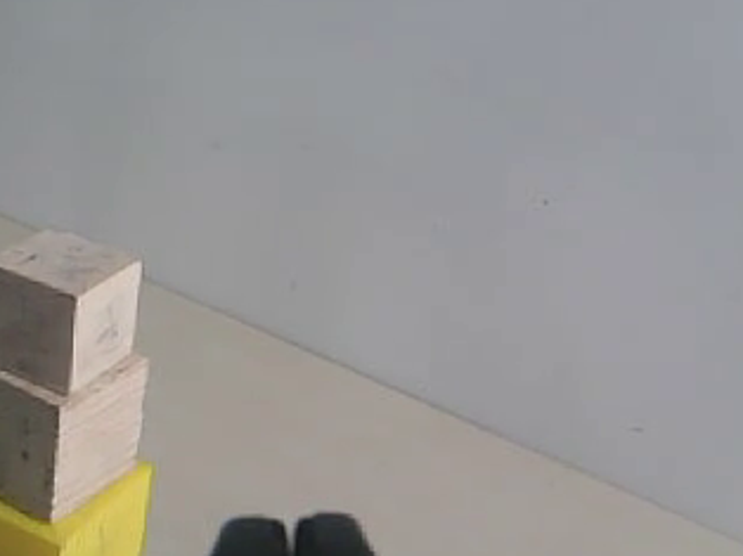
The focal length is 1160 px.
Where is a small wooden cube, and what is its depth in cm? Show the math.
Position in the image: (60, 289)
Edge pixels: (49, 390), (66, 232)
Size in pixels = sqrt((66 - 49)**2 + (390 - 232)**2) = 159 px
Actual size ~ 5.7 cm
Depth = focal length * actual size / size in pixels = 1160 * 5.7 / 159 = 41.6 cm
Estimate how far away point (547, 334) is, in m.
0.75
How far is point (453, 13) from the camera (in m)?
0.72
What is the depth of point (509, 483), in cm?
73.9
